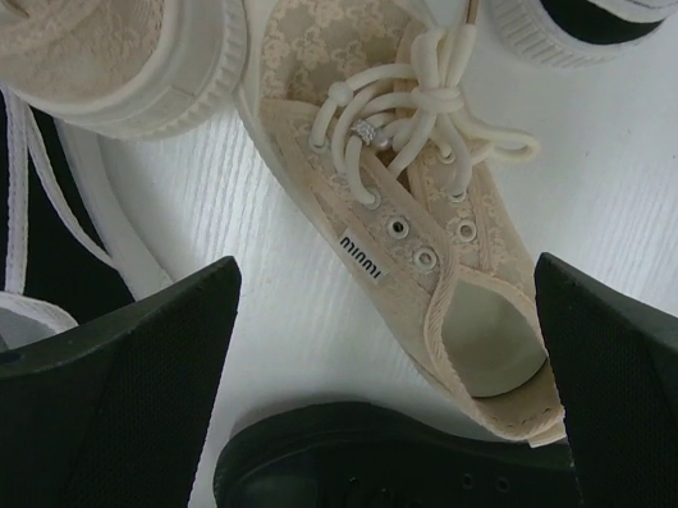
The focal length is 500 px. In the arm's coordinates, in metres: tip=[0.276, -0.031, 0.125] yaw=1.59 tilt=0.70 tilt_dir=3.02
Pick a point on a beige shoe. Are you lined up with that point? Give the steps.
Beige shoe: pixel (357, 117)
Spot straight below the gripper: (368, 226)
Error right in the image ~ -0.003 m
Error up in the image ~ 0.042 m
Image right, in the arm's axes = (cos(yaw), sin(yaw)) = (cos(1.59), sin(1.59)) = (-0.019, 1.000)
Image up, in the arm's axes = (-sin(yaw), cos(yaw)) = (-1.000, -0.019)
Move = error right * image right + error up * image up = -0.003 * (-0.019, 1.000) + 0.042 * (-1.000, -0.019) = (-0.042, -0.004) m
New position = tip + move = (0.276, -0.031) + (-0.042, -0.004) = (0.234, -0.035) m
Length of the move = sqrt((-0.042)**2 + (-0.004)**2) = 0.042 m
Lined up (within 0.02 m)? 0.042 >= 0.02, so no
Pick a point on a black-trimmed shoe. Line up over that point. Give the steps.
Black-trimmed shoe: pixel (62, 259)
Spot straight below the gripper: (368, 226)
Error right in the image ~ -0.119 m
Error up in the image ~ -0.011 m
Image right, in the arm's axes = (cos(yaw), sin(yaw)) = (cos(1.59), sin(1.59)) = (-0.019, 1.000)
Image up, in the arm's axes = (-sin(yaw), cos(yaw)) = (-1.000, -0.019)
Move = error right * image right + error up * image up = -0.119 * (-0.019, 1.000) + (-0.011) * (-1.000, -0.019) = (0.013, -0.119) m
New position = tip + move = (0.276, -0.031) + (0.013, -0.119) = (0.289, -0.150) m
Length of the move = sqrt(0.013**2 + (-0.119)**2) = 0.120 m
Lined up to begin with (within 0.02 m)? 0.120 >= 0.02, so no
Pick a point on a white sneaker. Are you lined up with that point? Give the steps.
White sneaker: pixel (109, 21)
Spot straight below the gripper: (368, 226)
Error right in the image ~ -0.074 m
Error up in the image ~ 0.069 m
Image right, in the arm's axes = (cos(yaw), sin(yaw)) = (cos(1.59), sin(1.59)) = (-0.019, 1.000)
Image up, in the arm's axes = (-sin(yaw), cos(yaw)) = (-1.000, -0.019)
Move = error right * image right + error up * image up = -0.074 * (-0.019, 1.000) + 0.069 * (-1.000, -0.019) = (-0.068, -0.075) m
New position = tip + move = (0.276, -0.031) + (-0.068, -0.075) = (0.208, -0.106) m
Length of the move = sqrt((-0.068)**2 + (-0.075)**2) = 0.101 m
Lined up (within 0.02 m)? 0.101 >= 0.02, so no
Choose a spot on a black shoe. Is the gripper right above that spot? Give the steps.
Black shoe: pixel (334, 456)
Spot straight below the gripper: (368, 226)
Error right in the image ~ -0.016 m
Error up in the image ~ -0.130 m
Image right, in the arm's axes = (cos(yaw), sin(yaw)) = (cos(1.59), sin(1.59)) = (-0.019, 1.000)
Image up, in the arm's axes = (-sin(yaw), cos(yaw)) = (-1.000, -0.019)
Move = error right * image right + error up * image up = -0.016 * (-0.019, 1.000) + (-0.130) * (-1.000, -0.019) = (0.130, -0.014) m
New position = tip + move = (0.276, -0.031) + (0.130, -0.014) = (0.406, -0.045) m
Length of the move = sqrt(0.130**2 + (-0.014)**2) = 0.131 m
Lined up (within 0.02 m)? 0.131 >= 0.02, so no
